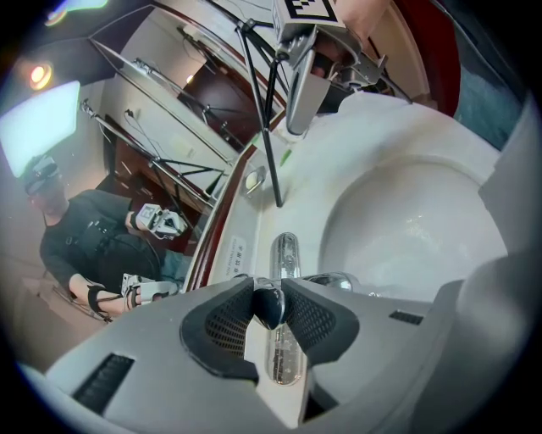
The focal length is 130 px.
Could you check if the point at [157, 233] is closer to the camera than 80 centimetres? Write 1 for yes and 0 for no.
1
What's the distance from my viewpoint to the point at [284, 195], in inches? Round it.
The point at [284, 195] sits about 14 inches away.
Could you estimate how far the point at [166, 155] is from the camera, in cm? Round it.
Depth: 68 centimetres.
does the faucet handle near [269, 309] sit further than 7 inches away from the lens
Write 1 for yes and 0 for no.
0
